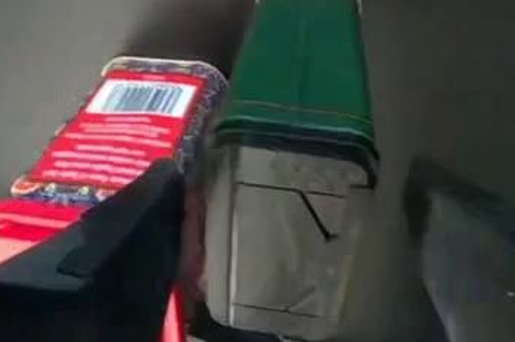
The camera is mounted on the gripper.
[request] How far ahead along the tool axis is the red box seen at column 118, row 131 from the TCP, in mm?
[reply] Approx. 34 mm
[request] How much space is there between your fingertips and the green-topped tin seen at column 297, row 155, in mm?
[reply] Approx. 24 mm
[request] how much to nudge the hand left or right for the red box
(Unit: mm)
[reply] 49 mm to the left
